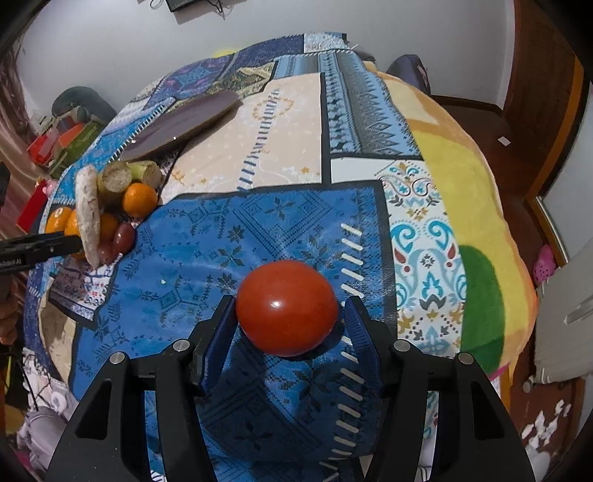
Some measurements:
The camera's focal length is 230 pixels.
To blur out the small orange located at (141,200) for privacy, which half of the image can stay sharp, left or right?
Right

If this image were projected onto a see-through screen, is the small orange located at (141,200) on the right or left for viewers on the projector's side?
Left

